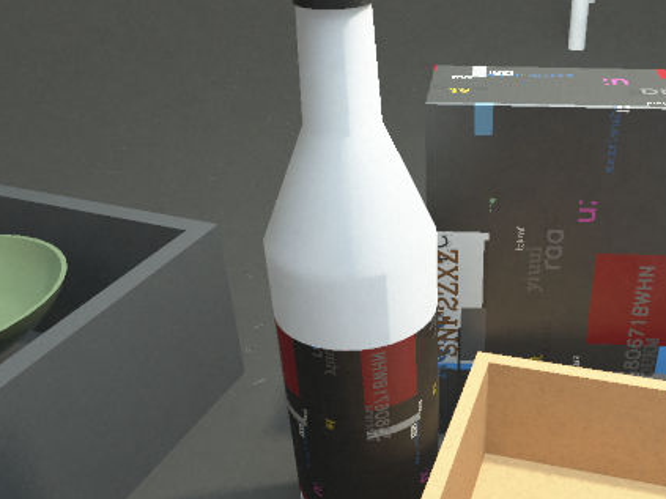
viewer distance to the surface at (652, 140) (m) = 0.369
the surface at (532, 495) z-depth (m) = 0.431
the surface at (487, 246) z-depth (m) = 0.415
depth reading for the surface at (59, 490) (m) = 0.418
viewer distance to the surface at (479, 480) (m) = 0.445
